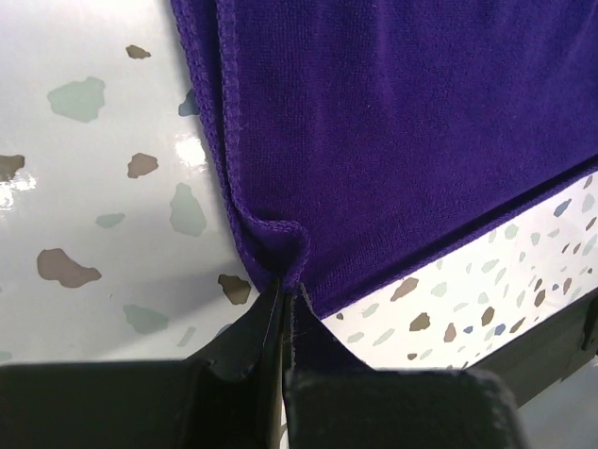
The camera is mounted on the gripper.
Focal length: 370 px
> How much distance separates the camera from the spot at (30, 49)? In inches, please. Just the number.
3.8
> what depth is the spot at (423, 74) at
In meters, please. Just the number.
0.158
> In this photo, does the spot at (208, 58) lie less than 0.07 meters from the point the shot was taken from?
No
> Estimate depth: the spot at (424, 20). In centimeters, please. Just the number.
14.7
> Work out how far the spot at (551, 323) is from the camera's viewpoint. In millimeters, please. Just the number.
342
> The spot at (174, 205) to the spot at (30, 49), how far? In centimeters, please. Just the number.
5.8
